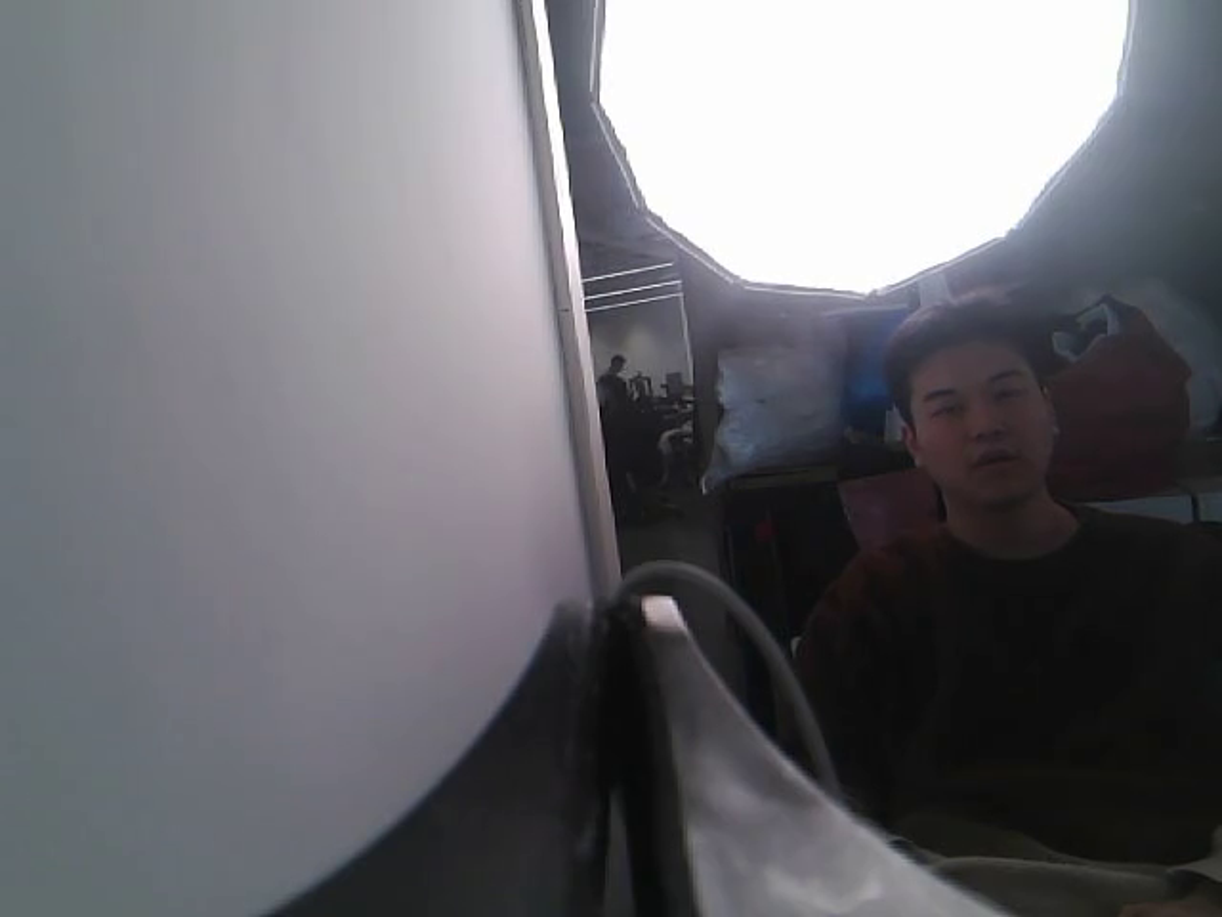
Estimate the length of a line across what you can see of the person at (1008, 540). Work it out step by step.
Real size ≈ 63.8 cm
Edges: (1008, 300), (1008, 854)
Size in the image = 854 - 300 = 554 px
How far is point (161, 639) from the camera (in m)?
0.66
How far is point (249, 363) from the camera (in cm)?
76.1
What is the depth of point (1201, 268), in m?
3.64
